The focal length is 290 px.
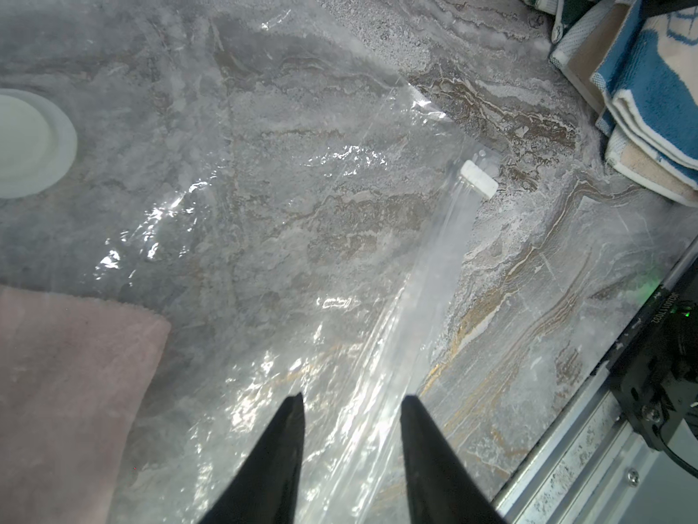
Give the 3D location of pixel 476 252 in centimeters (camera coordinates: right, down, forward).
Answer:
(9.9, -0.7, 22.5)

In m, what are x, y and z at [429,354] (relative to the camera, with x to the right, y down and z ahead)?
(0.056, 0.060, 0.207)

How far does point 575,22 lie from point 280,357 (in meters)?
0.382

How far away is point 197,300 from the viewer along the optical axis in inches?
6.76

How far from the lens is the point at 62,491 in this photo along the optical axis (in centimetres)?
14.9

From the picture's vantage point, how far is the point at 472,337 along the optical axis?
8.58 inches

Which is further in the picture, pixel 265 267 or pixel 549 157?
pixel 549 157

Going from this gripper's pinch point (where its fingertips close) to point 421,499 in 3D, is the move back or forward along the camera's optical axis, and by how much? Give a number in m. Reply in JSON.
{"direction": "back", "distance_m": 0.022}

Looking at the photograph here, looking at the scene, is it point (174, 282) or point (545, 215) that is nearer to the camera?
point (174, 282)

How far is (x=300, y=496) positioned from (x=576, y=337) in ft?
0.785

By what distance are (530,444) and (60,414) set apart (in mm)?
295

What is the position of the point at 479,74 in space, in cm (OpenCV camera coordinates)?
(11.2, -15.0, 24.3)

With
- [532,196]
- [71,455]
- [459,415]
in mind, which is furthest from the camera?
[532,196]

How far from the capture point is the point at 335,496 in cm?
18.3

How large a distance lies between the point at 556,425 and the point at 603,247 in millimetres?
154

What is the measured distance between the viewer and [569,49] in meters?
0.261

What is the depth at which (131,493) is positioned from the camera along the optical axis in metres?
0.157

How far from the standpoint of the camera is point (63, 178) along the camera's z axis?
16.0 cm

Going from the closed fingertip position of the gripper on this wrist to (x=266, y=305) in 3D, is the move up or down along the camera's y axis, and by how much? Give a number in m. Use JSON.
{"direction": "up", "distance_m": 0.022}

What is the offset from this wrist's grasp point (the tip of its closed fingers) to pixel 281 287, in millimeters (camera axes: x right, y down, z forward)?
(-44, -32, 87)

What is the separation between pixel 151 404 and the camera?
0.162 metres

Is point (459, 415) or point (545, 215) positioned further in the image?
point (545, 215)

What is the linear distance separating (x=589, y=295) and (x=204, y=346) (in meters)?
0.304

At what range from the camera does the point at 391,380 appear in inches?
7.80

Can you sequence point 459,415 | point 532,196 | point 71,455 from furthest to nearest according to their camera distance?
point 532,196
point 459,415
point 71,455

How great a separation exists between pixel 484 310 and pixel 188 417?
0.204 meters

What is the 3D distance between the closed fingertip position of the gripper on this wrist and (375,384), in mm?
103
